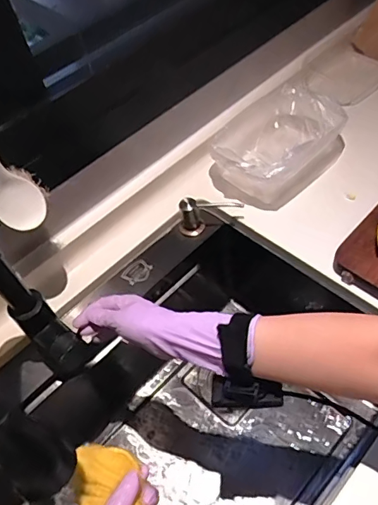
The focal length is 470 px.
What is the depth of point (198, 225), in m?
0.723
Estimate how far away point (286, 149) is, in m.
0.742
